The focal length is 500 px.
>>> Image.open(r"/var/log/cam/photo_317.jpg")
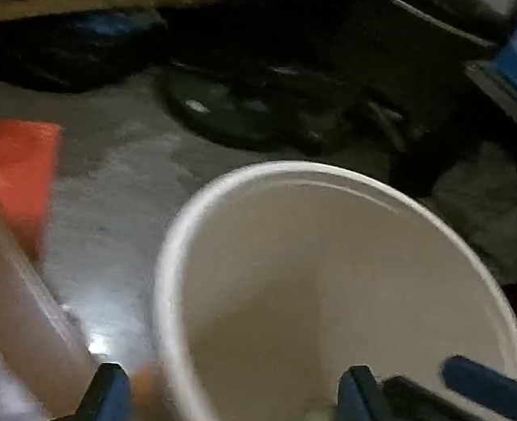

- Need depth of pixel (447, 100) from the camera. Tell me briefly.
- The camera depth at pixel (447, 100) is 953 millimeters.
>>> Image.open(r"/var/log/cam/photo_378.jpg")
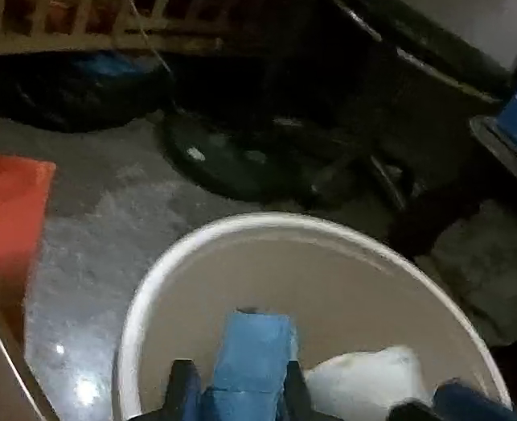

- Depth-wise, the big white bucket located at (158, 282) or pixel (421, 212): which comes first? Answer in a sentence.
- Of the two, the big white bucket located at (158, 282) and pixel (421, 212), the one nearest the camera is the big white bucket located at (158, 282).
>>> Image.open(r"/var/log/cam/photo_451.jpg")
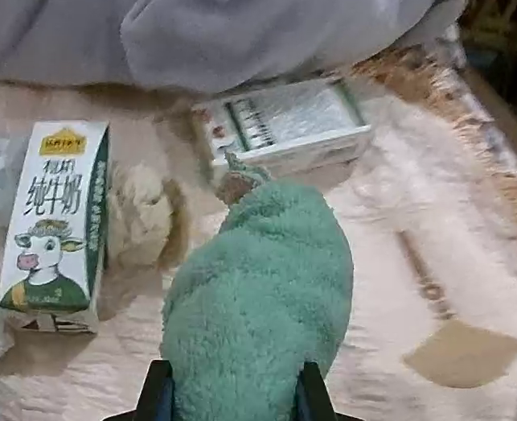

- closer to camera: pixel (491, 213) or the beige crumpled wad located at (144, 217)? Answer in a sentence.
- From the camera's viewpoint, the closer of pixel (491, 213) and the beige crumpled wad located at (144, 217) is the beige crumpled wad located at (144, 217).
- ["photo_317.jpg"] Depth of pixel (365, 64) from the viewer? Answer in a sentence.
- From where the picture was taken, pixel (365, 64) is about 1281 millimeters away.
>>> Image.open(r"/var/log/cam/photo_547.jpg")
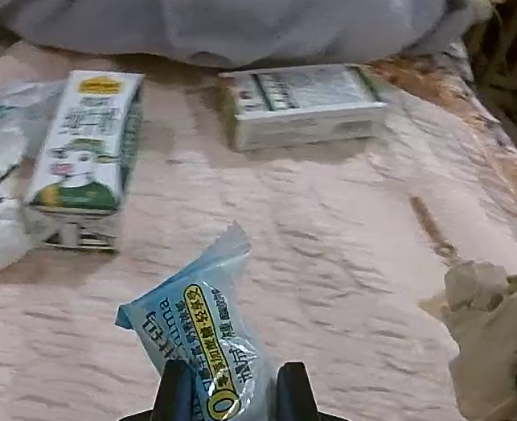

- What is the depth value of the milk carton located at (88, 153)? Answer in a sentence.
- Looking through the camera, the milk carton located at (88, 153) is about 238 millimeters away.
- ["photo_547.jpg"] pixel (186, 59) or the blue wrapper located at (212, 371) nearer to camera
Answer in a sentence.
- Depth-wise, of pixel (186, 59) and the blue wrapper located at (212, 371), the nearer is the blue wrapper located at (212, 371).
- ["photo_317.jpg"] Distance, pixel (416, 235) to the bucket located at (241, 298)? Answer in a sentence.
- As the crow flies, pixel (416, 235) to the bucket located at (241, 298) is 156 millimeters.
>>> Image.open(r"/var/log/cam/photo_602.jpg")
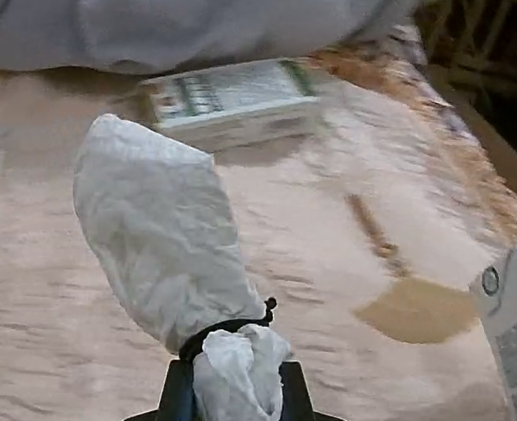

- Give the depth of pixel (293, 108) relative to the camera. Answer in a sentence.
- The estimated depth of pixel (293, 108) from the camera is 306 millimeters.
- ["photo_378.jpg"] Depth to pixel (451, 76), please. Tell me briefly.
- The picture puts pixel (451, 76) at a depth of 908 millimeters.
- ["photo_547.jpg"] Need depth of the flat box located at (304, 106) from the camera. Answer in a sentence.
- The distance from the camera to the flat box located at (304, 106) is 310 millimeters.
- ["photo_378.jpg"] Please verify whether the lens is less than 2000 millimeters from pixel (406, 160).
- Yes
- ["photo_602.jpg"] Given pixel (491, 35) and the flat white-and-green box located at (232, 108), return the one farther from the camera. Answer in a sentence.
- Of the two, pixel (491, 35) and the flat white-and-green box located at (232, 108), the farther is pixel (491, 35).
